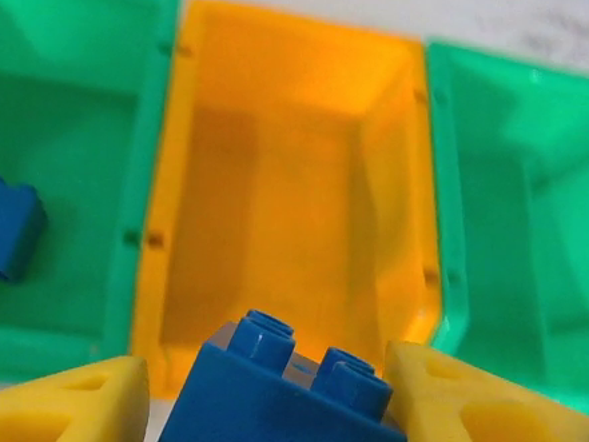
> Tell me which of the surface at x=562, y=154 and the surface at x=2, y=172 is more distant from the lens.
The surface at x=562, y=154, I'd say.
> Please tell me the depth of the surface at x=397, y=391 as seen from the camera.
The depth is 3.1 in.
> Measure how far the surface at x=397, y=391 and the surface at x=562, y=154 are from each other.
11.4 in or so.
